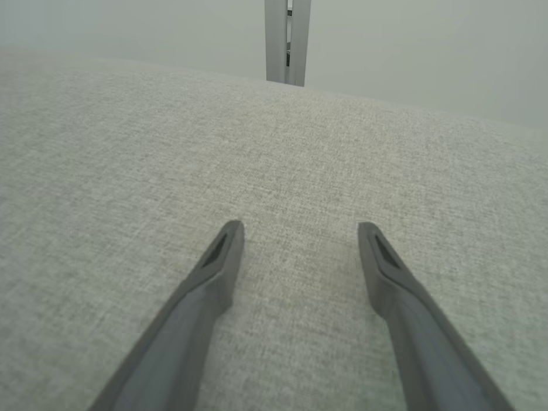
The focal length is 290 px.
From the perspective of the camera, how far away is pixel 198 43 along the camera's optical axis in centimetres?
56.3

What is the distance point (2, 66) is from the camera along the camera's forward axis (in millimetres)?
254

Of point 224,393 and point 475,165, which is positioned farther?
point 475,165

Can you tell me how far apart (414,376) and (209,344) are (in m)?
0.054

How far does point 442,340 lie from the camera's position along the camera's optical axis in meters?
0.061

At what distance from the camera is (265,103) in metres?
0.204

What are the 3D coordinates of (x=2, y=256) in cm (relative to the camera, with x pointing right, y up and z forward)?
(-9.7, -1.8, 10.4)

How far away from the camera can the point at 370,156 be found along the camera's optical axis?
0.157 m

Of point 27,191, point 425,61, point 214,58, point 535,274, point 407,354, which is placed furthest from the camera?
point 214,58

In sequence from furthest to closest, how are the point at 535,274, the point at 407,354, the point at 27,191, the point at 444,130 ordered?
the point at 444,130 → the point at 27,191 → the point at 535,274 → the point at 407,354

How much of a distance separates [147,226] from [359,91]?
515 millimetres

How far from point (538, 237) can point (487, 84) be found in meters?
0.468

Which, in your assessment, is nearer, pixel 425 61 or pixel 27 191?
pixel 27 191

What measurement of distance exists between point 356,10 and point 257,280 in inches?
19.96

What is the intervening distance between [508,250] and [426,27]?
46.2 centimetres

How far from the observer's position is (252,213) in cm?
12.1

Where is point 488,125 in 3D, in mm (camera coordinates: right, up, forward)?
(167, 63, 214)

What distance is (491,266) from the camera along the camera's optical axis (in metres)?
0.105

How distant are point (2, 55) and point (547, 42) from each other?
0.688 meters

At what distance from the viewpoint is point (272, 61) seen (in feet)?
1.792

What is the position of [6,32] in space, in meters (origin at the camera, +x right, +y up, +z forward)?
(-0.637, 0.411, 0.678)

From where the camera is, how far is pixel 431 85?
485 millimetres
